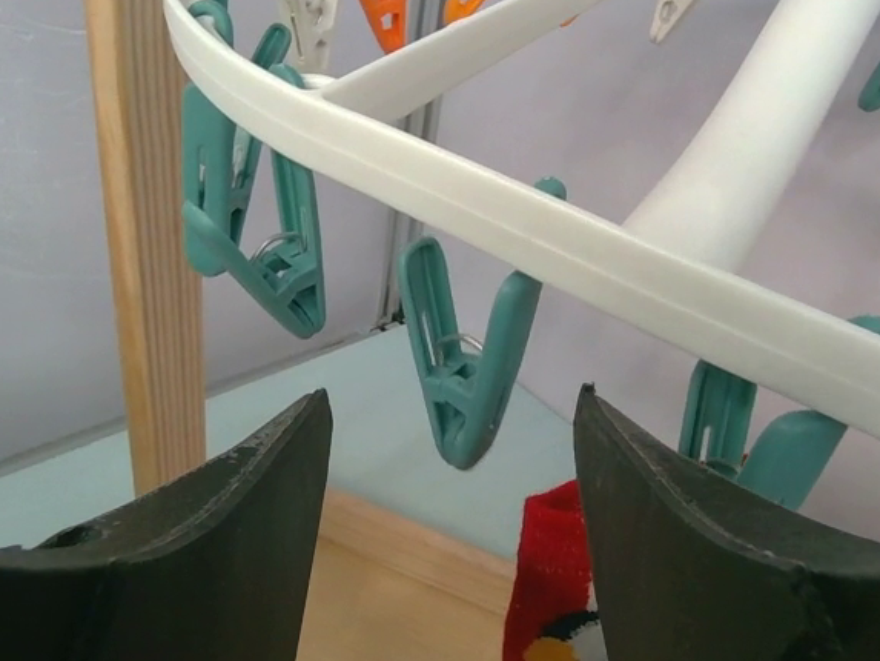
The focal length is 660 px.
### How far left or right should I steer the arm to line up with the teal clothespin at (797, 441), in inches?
Should be 2.3 inches right.

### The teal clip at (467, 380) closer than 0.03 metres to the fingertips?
Yes

